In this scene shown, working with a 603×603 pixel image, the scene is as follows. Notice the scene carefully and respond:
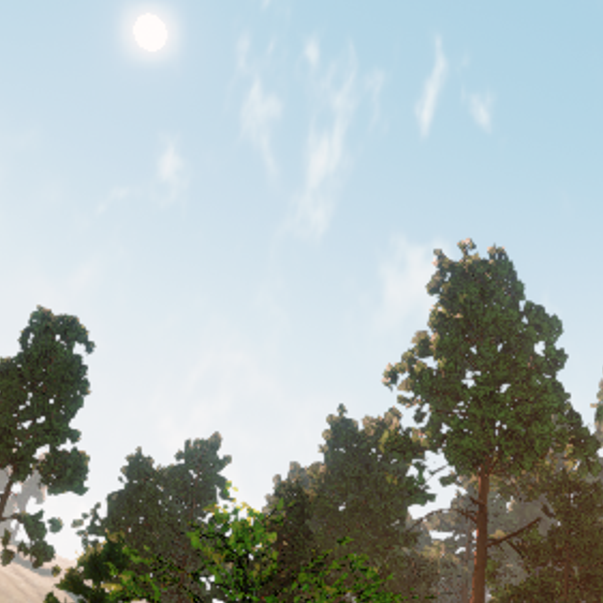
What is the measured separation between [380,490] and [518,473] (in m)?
13.6

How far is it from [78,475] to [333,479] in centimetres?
2497

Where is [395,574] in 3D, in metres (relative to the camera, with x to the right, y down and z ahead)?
(8.61, 24.92, 58.33)

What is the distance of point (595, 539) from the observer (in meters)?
51.5

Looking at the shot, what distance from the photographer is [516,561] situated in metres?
73.1

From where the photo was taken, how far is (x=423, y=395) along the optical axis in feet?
197

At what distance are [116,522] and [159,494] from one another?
4568mm

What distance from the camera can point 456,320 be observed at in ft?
205

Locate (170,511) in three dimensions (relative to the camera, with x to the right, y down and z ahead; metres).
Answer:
(-12.15, 19.95, 61.46)

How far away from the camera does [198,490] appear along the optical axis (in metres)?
63.6

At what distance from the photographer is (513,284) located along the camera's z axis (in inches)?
2584

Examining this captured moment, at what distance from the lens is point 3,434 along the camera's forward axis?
46.8 metres

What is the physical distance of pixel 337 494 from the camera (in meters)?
64.6

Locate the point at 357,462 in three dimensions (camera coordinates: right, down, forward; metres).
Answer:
(5.63, 16.51, 66.50)

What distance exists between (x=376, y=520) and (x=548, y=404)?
63.3 feet

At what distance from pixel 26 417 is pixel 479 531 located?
37562 mm

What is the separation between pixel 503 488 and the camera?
6296cm

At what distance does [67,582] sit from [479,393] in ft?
119
